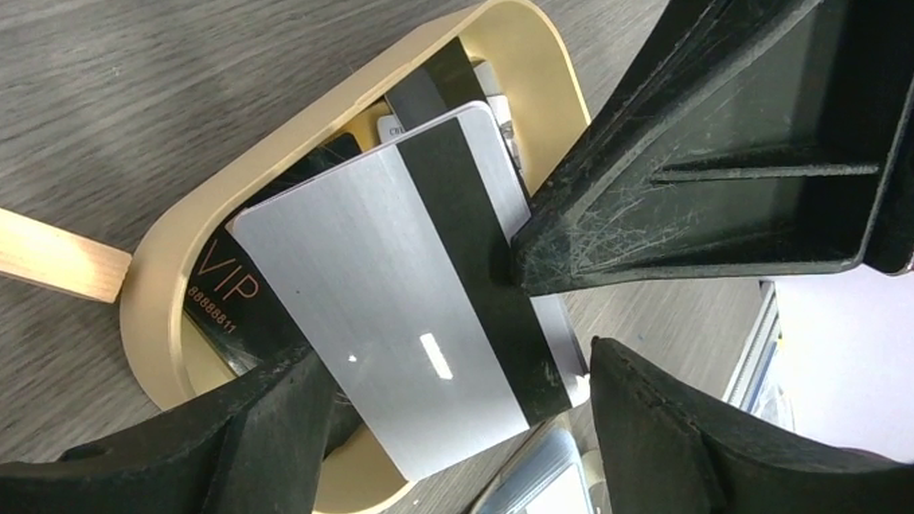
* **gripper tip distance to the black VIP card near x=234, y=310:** 66 mm
